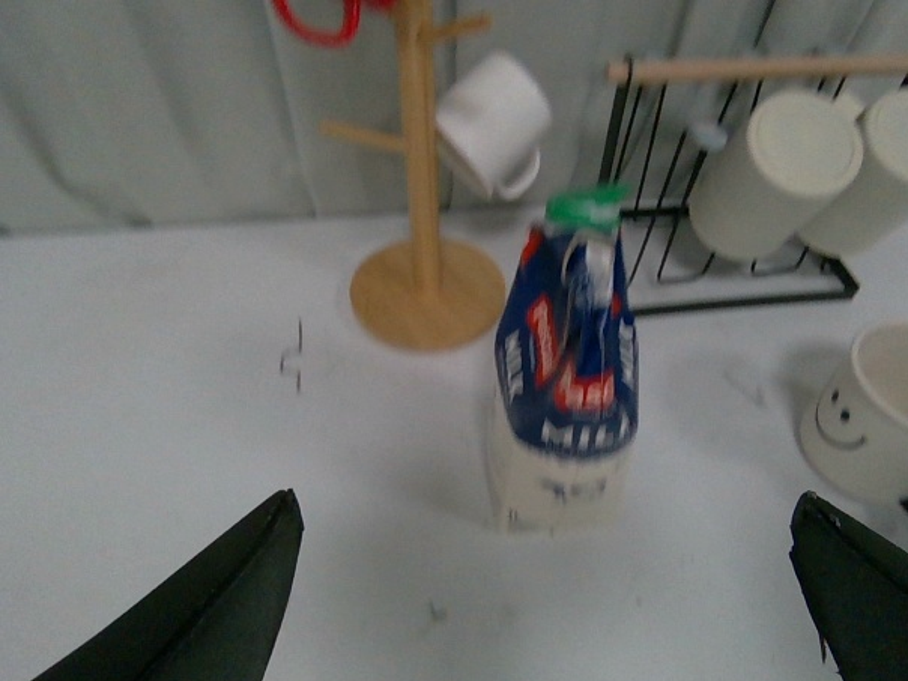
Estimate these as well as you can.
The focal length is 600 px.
Query: The gripper tips — how far from the milk located at (567, 384)? Roughly is fine. Tell me briefly.
Result: The straight-line distance between the gripper tips and the milk located at (567, 384) is 14 cm.
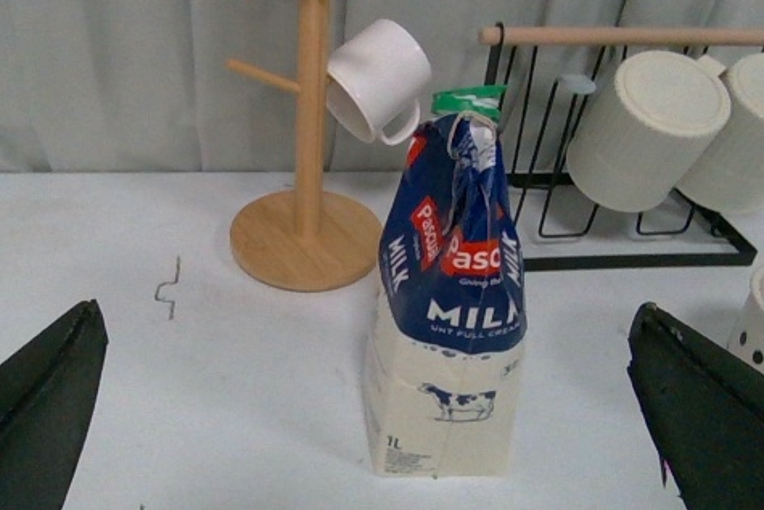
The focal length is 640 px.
Query: The gripper tips — how far from the milk located at (451, 308)? Roughly is fine. Tell me briefly.
Result: The straight-line distance between the gripper tips and the milk located at (451, 308) is 19 cm.
